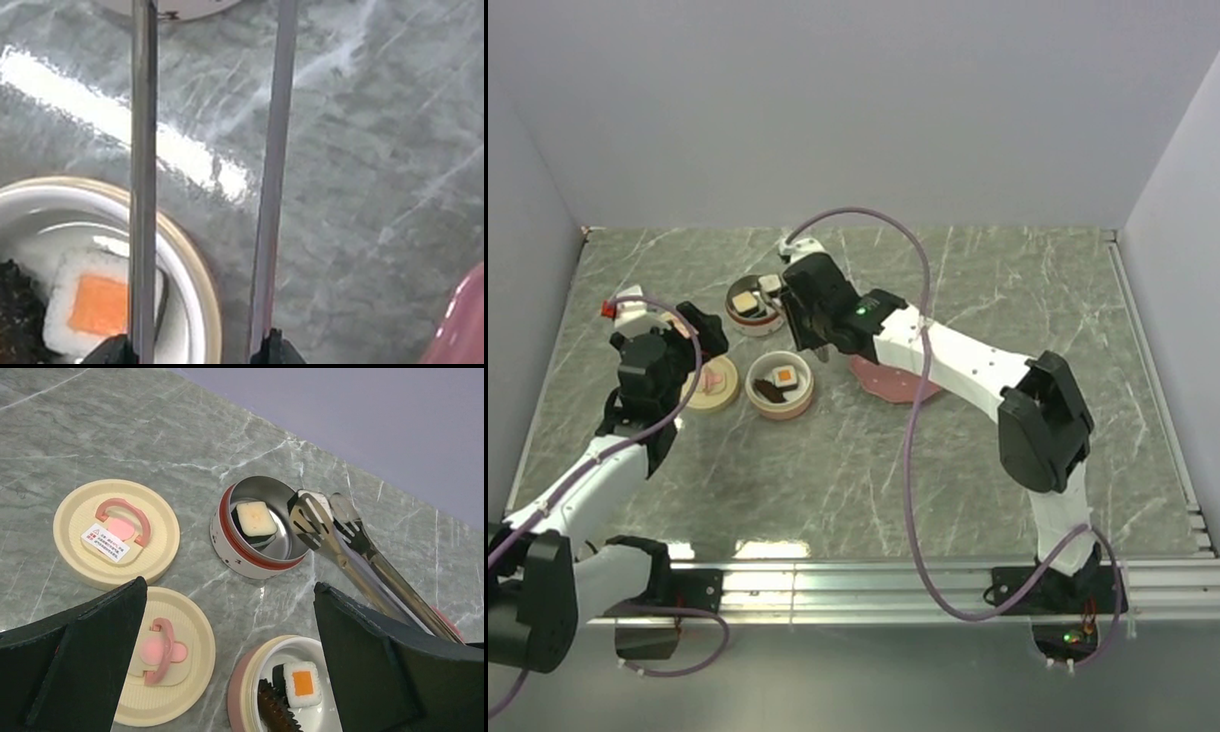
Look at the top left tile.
Q1. Estimate the extra distance from the camera to point column 94, row 15 compared with point column 16, row 361.
A. 5.5 centimetres B. 3.3 centimetres
A1. A. 5.5 centimetres

Q2. Estimate the true distance between point column 334, row 341 and point column 340, row 229.
A. 8.9 centimetres B. 4.6 centimetres C. 17.0 centimetres
A2. B. 4.6 centimetres

Q3. What depth does the camera see point column 261, row 11 at?
A. 45.5 centimetres B. 105.7 centimetres C. 29.9 centimetres D. 69.4 centimetres
A3. C. 29.9 centimetres

Q4. 70 centimetres — is point column 371, row 334 closer than that to the camera?
A. Yes B. No
A4. A. Yes

Q5. what is distance of point column 357, row 242 to the camera
A. 28.8 centimetres B. 57.8 centimetres
A5. A. 28.8 centimetres

Q6. Less than 20 centimetres from the camera: is that where point column 340, row 229 is?
A. No B. Yes
A6. A. No

Q7. Give me the depth of point column 334, row 341.
A. 96.2 centimetres B. 52.3 centimetres C. 177.2 centimetres D. 28.4 centimetres
A7. D. 28.4 centimetres

